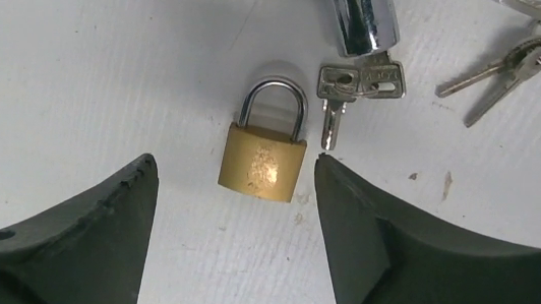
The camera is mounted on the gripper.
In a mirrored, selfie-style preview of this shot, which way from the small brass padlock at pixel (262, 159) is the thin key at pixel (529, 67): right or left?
left
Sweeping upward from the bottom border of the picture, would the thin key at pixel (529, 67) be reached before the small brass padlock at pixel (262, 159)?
no
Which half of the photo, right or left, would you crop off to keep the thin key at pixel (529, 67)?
left
